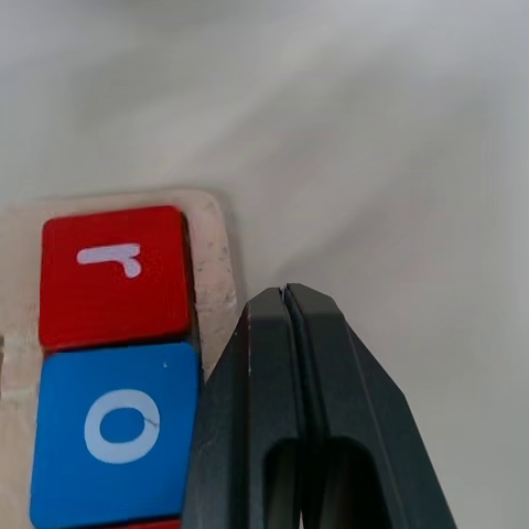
The vector from the blue block seen at (116, 416) to the red block seen at (116, 274) has a length of 0.031 m.
The camera's distance to the blue block seen at (116, 416) comes out to 0.087 m.
The real width of the red block seen at (116, 274) is roughly 0.034 m.
